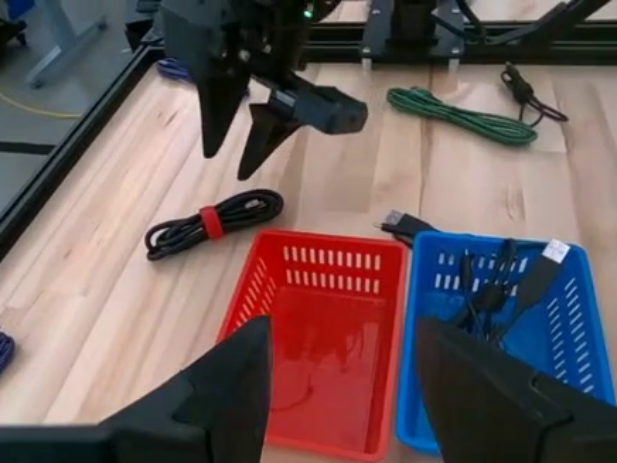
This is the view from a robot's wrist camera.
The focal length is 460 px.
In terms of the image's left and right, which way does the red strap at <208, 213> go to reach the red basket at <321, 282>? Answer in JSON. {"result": "right"}
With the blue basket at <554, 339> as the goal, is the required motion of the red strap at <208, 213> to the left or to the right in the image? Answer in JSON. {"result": "right"}
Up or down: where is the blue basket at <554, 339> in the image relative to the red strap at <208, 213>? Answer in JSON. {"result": "down"}
